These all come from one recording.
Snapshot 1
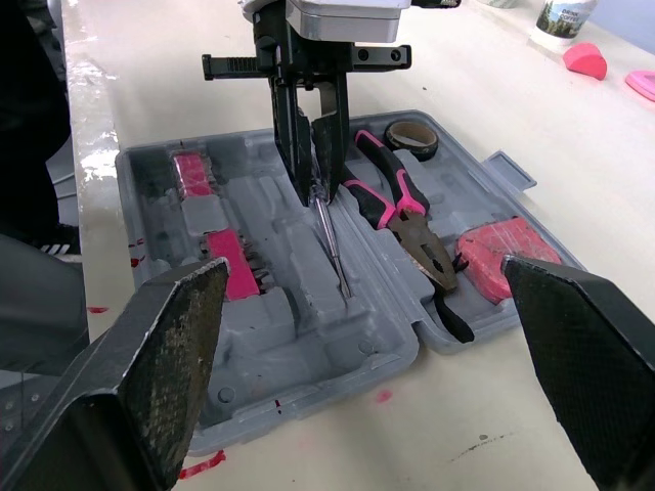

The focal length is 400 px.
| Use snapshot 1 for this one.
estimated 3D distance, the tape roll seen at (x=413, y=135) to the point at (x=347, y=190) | 4.0 inches. |
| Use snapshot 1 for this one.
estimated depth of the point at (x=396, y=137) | 12.5 inches. |
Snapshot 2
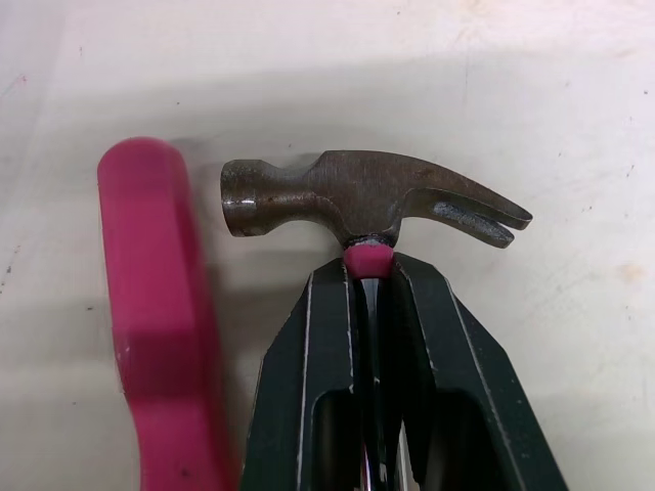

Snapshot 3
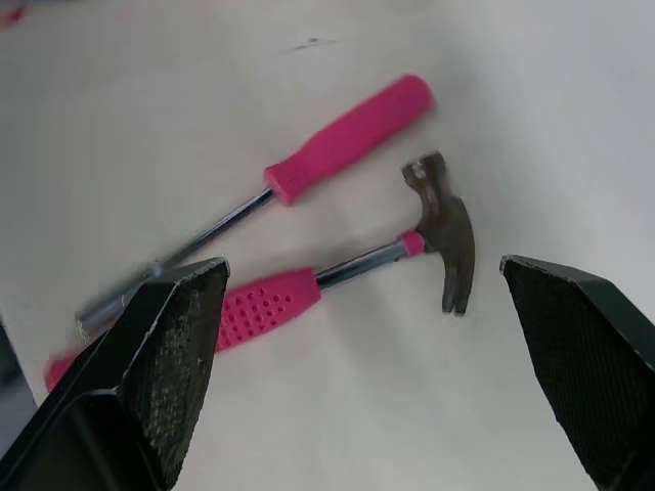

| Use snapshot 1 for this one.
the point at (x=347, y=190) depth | 10.3 inches. |
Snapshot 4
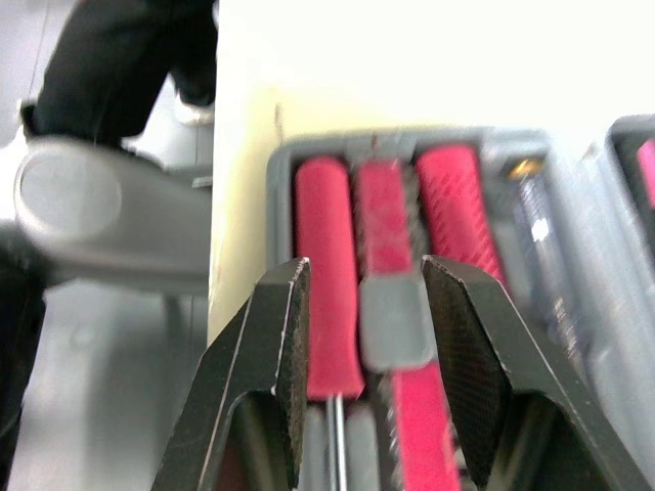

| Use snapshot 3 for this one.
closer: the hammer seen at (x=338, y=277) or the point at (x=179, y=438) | The point at (x=179, y=438). |
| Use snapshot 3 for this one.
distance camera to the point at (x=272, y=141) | 7.0 inches. |
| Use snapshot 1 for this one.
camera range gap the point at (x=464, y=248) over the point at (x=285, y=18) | 1.9 inches. |
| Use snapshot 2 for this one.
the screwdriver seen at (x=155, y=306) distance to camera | 3.4 inches. |
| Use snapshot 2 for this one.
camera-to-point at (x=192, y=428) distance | 3.2 inches. |
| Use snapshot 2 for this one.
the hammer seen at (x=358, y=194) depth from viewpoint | 3.8 inches. |
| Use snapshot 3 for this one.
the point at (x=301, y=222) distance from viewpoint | 6.9 inches. |
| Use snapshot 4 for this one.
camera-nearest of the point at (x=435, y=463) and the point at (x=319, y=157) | The point at (x=435, y=463). |
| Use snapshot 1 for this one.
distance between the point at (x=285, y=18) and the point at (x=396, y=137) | 5.8 inches. |
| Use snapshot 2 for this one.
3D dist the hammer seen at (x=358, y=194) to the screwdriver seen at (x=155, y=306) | 2.1 inches. |
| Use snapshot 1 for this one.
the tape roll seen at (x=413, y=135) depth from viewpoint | 12.9 inches. |
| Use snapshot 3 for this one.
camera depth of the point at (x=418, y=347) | 7.0 inches. |
